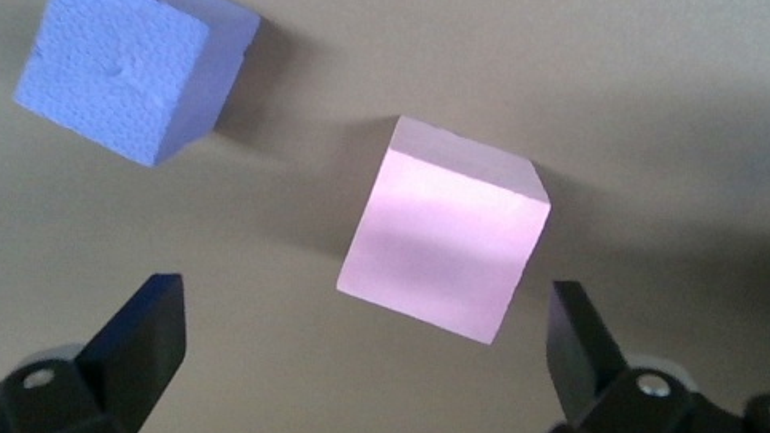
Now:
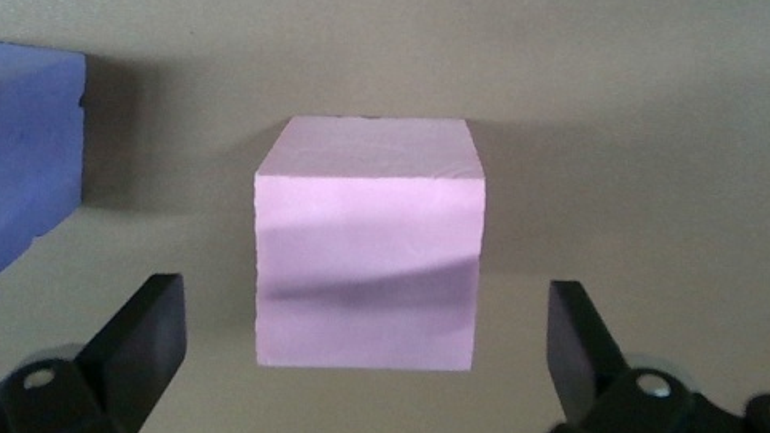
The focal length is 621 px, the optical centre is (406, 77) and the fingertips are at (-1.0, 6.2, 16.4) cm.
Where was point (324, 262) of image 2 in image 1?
[417, 227]
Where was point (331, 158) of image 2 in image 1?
[438, 155]
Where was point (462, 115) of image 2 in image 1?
[528, 156]
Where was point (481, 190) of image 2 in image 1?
[545, 213]
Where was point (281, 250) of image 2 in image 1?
[388, 208]
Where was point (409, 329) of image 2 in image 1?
[458, 297]
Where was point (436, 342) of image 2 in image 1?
[473, 314]
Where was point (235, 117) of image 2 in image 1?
[355, 100]
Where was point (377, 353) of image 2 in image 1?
[428, 309]
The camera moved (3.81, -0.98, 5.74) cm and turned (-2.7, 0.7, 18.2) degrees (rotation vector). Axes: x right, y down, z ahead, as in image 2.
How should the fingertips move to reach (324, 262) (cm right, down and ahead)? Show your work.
Match in image 1: (417, 227)
Lens distortion: small
Corrected for the turn = (417, 227) rotated by (2.7, -0.7, -18.2) degrees = (451, 187)
Disparity in x = 451 - 324 = 127 px
Pixels from centre = 451 - 406 = 45 px
Depth = (focal length * move right - pixels from centre * move ahead) / disparity = (621 * 3.81 - 45 * 5.74) / 127 = (2366.01 - 258.3) / 127 = 2107.71 / 127 = 16.6 cm
Right of the camera = (x - centre x) * depth / focal length = (324 - 406) * 16.6 / 621 = -2.2 cm
Down from the camera = (y - centre y) * depth / focal length = (262 - 77) * 16.6 / 621 = 4.9 cm
Offset = (right, down, depth) - fingertips = (-2.2, 4.9, 16.6) - (-1.0, 6.2, 16.4) = (-1.2, -1.3, 0.2) cm
Between the fingers? maybe
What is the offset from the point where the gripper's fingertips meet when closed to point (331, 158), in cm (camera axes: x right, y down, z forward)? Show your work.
Match in image 1: (438, 155)
Lens distortion: small
Corrected for the turn = (438, 155) rotated by (2.7, -0.7, -18.2) degrees = (448, 113)
Disparity in x = 448 - 331 = 117 px
Pixels from centre = 448 - 406 = 42 px
Depth = (focal length * move right - pixels from centre * move ahead) / disparity = (621 * 3.81 - 42 * 5.74) / 117 = (2366.01 - 241.08) / 117 = 2124.93 / 117 = 18.2 cm
Right of the camera = (x - centre x) * depth / focal length = (331 - 406) * 18.2 / 621 = -2.2 cm
Down from the camera = (y - centre y) * depth / focal length = (158 - 77) * 18.2 / 621 = 2.4 cm
Offset = (right, down, depth) - fingertips = (-2.2, 2.4, 18.2) - (-1.0, 6.2, 16.4) = (-1.2, -3.8, 1.8) cm
Between the fingers? no
